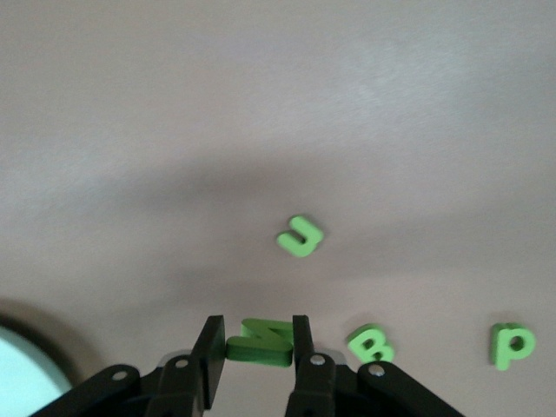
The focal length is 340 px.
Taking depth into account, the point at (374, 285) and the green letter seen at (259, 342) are 11.3 cm apart.
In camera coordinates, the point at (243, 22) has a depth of 20.6 cm.
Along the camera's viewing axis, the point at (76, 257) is 24.7 cm out.
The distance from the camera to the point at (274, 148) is 22.0 cm.
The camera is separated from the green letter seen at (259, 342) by 15.1 cm.
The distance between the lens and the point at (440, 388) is 24.8 cm.
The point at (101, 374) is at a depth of 10.8 cm.
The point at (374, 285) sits 23.5 cm from the camera.
